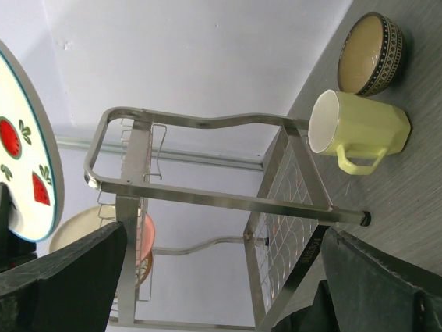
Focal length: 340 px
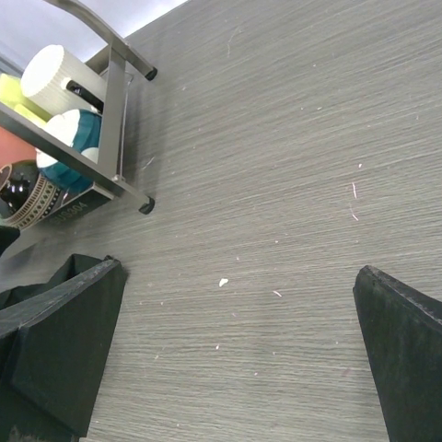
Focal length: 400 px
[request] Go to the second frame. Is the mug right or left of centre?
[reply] left
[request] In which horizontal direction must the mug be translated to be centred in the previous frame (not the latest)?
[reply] left
